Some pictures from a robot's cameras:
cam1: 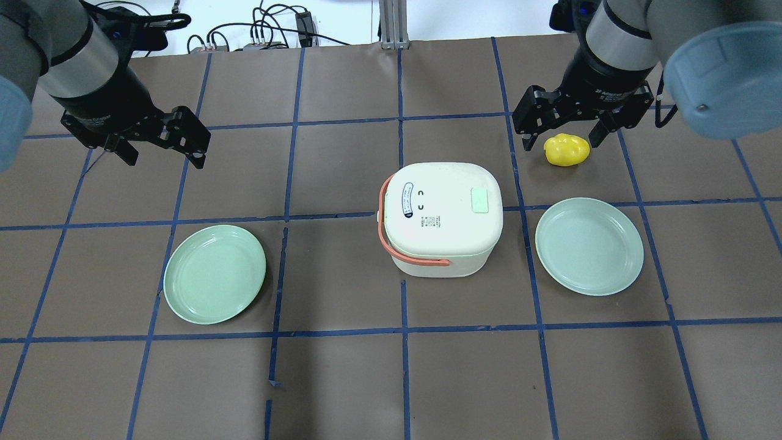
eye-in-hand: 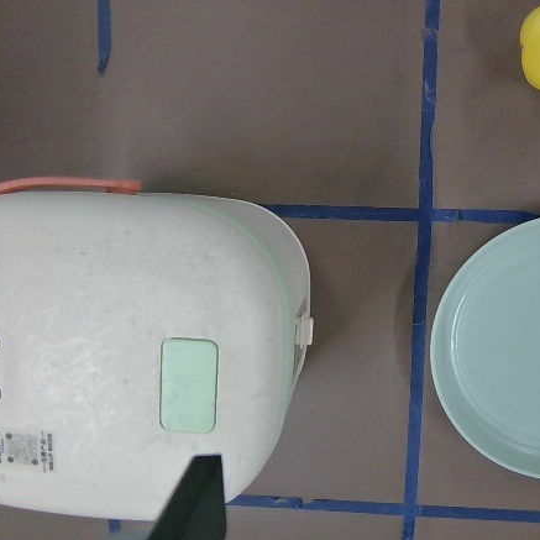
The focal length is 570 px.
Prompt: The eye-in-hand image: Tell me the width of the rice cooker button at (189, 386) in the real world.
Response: about 2.7 centimetres

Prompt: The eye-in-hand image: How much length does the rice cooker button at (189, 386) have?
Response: about 4.6 centimetres

